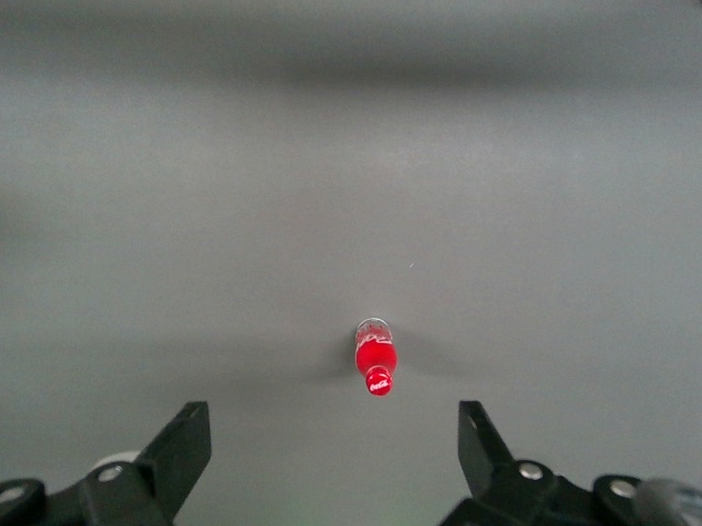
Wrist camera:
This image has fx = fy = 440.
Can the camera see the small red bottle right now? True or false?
True

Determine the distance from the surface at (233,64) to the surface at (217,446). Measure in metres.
About 0.57 m

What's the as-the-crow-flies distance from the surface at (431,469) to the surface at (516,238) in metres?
About 0.38 m

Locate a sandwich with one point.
Sandwich not visible

